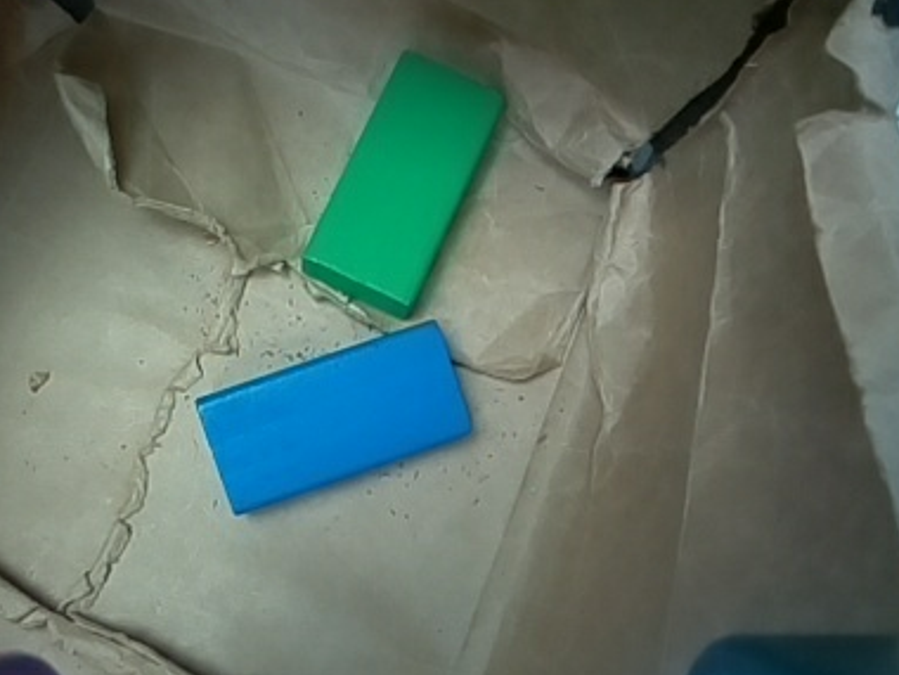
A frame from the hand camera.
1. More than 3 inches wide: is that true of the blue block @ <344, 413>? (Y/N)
N.
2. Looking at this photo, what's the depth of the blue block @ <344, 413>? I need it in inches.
7.8 inches.
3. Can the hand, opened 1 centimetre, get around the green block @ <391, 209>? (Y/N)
N.
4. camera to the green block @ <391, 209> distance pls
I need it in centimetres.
20.1 centimetres.
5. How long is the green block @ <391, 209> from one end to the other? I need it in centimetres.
6.6 centimetres.
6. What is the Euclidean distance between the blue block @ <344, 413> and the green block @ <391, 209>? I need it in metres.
0.054 metres.
